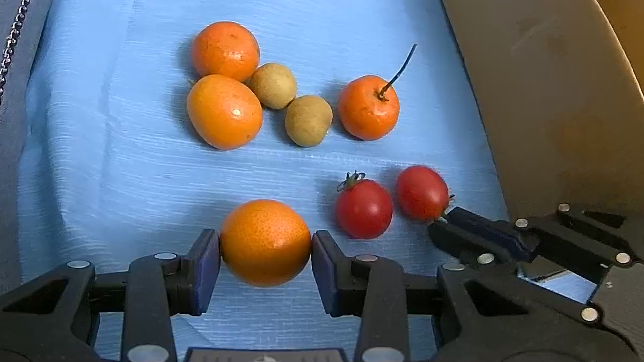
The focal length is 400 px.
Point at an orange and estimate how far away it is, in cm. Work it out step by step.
Location: (265, 243)
Edge pixels: (265, 199), (265, 286)
Size in the image = 286 - 199 = 87 px
Actual size ≈ 3.2 cm
Depth = focal length · actual size / size in the image = 400 · 3.2 / 87 = 14.7 cm
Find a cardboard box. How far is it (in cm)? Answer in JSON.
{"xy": [593, 110], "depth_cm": 18.4}
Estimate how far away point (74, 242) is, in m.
0.15
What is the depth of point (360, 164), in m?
0.24
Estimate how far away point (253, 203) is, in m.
0.15
